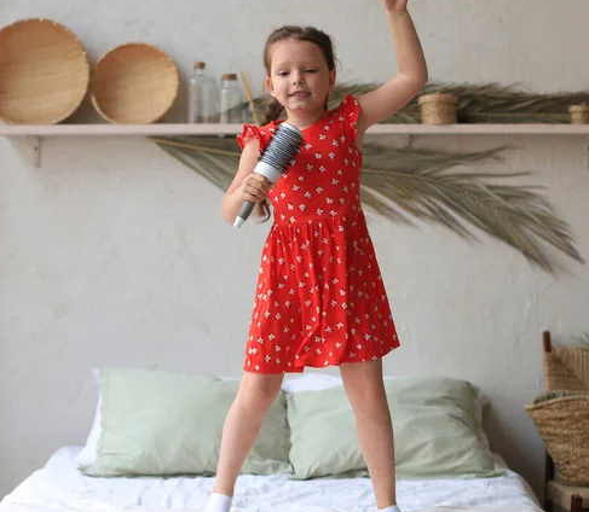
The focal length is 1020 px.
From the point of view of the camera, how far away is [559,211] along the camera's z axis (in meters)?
3.52

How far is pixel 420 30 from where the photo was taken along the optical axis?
352cm

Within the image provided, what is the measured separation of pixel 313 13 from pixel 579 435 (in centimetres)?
166

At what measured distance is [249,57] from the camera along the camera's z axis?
3540mm

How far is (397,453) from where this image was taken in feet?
10.1

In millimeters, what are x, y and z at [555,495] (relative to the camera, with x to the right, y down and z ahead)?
(829, 762, 3234)

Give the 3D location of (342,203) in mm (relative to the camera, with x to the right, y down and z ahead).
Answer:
(114, -124, 2400)

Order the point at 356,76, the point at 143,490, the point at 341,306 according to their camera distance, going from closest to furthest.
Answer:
1. the point at 341,306
2. the point at 143,490
3. the point at 356,76

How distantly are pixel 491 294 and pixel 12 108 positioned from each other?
5.78 ft

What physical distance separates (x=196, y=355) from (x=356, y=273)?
1.32 m

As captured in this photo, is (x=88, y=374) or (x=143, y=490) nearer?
(x=143, y=490)

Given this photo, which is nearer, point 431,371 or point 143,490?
point 143,490

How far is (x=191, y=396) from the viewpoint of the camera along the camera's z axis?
10.7 ft

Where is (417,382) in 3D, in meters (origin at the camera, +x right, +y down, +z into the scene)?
(0.41, 0.42, 3.35)

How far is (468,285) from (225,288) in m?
0.85

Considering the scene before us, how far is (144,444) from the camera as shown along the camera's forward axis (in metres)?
3.12

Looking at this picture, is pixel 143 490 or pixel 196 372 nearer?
pixel 143 490

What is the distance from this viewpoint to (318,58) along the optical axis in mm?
2345

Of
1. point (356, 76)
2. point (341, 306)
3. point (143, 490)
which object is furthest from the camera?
point (356, 76)

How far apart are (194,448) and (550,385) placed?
1227mm

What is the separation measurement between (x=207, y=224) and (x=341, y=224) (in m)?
1.26

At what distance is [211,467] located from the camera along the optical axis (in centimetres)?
309

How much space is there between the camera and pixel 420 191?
3.53 m
